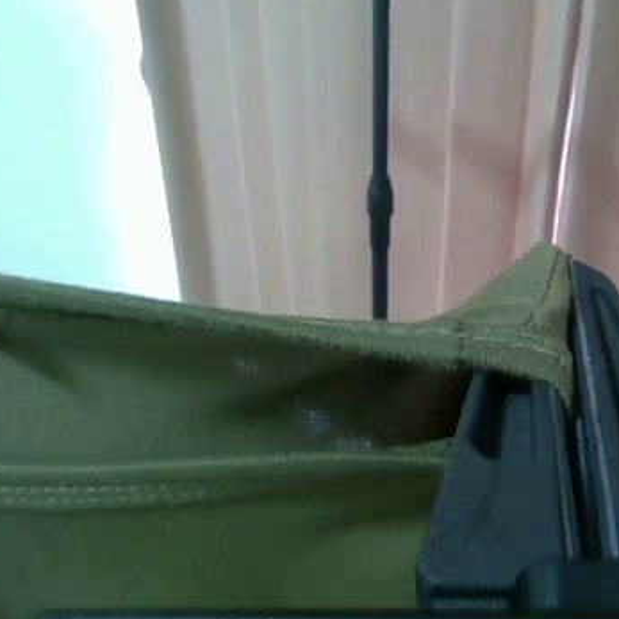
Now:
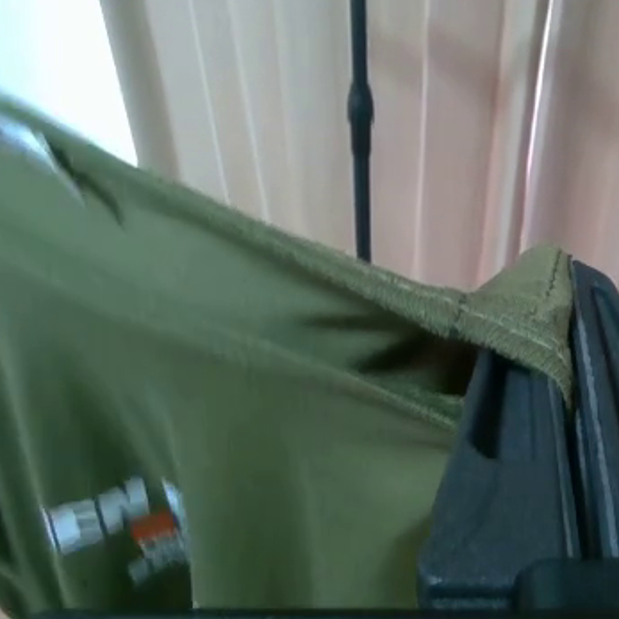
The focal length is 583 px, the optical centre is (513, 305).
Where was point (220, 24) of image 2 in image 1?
[255, 123]
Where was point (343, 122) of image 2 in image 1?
[363, 215]
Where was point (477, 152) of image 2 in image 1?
[499, 242]
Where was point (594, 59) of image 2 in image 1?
[617, 149]
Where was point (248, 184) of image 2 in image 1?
[278, 278]
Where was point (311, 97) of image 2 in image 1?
[337, 190]
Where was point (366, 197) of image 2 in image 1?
[388, 287]
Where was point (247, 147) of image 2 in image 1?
[274, 238]
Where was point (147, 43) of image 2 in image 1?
[187, 142]
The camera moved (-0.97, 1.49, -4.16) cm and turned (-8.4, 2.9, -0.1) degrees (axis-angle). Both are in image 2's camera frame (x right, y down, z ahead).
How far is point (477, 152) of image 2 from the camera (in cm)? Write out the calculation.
Match in image 1: (499, 242)
Lens distortion: small
With the camera's turn undone = (499, 242) rotated by (8.4, -2.9, 0.1) degrees = (469, 153)
Disparity in x = 469 - 477 = -8 px, too small to triangulate
Depth ≈ 93.6 cm
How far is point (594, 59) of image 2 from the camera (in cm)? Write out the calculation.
Match in image 1: (617, 149)
Lens distortion: small
With the camera's turn undone = (617, 149) rotated by (8.4, -2.9, 0.1) degrees = (592, 55)
Disparity in y = 55 - 59 = -4 px, too small to triangulate
Depth ≈ 78.4 cm
